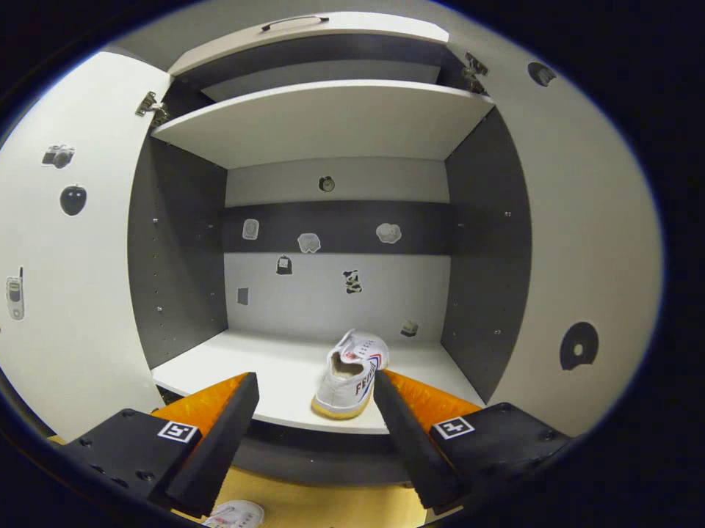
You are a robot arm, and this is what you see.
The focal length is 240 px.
How far into the scene is the spot at (x=286, y=375), counting from the camera? Tell me briefly.
Answer: Looks like 313 mm.
From where the camera stands, is the spot at (x=403, y=105) or the spot at (x=450, y=280) closer? Tell me briefly.
Answer: Looks like the spot at (x=403, y=105).
Straight-line distance, the spot at (x=416, y=350) to the spot at (x=286, y=375)? Tell me briefly.
Answer: Just about 250 mm.
Can you tell if the spot at (x=397, y=385) is closer to the camera than the spot at (x=147, y=256)? (yes/no)
Answer: yes
